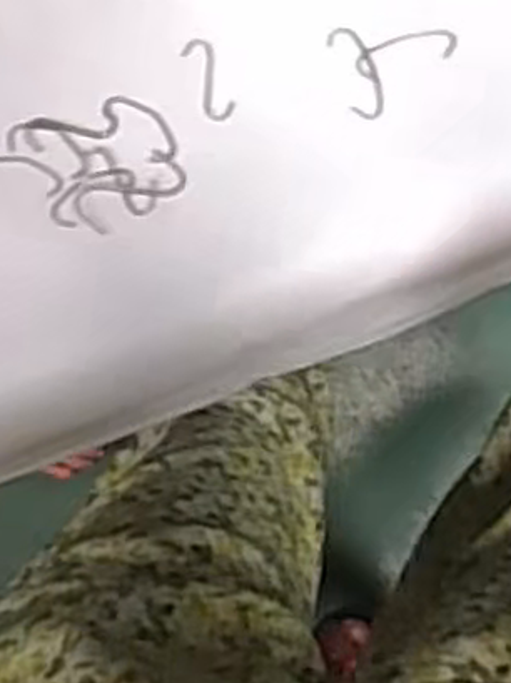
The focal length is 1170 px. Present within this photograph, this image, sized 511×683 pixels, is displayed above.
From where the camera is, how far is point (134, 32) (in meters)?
0.428

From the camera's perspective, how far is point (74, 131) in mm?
425

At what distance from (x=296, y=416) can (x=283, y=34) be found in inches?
14.63

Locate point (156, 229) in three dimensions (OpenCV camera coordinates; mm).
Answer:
(-36, -41, 422)

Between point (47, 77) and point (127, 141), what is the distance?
3.9 centimetres

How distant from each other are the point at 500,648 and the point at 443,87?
0.840ft

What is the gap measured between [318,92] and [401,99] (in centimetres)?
3.1

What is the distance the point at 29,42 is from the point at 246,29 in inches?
3.20

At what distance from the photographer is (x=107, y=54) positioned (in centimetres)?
42.8

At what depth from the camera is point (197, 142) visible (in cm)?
42.4

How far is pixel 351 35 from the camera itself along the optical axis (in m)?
0.426

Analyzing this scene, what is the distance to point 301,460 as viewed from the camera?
73.3 cm

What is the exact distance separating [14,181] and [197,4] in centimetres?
9.5

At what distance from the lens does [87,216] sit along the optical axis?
42.2cm

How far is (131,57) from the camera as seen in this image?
427mm

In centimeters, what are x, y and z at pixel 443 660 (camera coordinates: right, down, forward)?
(8.5, 14.2, 54.3)

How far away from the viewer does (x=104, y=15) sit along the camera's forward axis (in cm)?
42.8

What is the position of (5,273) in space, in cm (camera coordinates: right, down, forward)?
(-9.0, -2.5, 42.2)
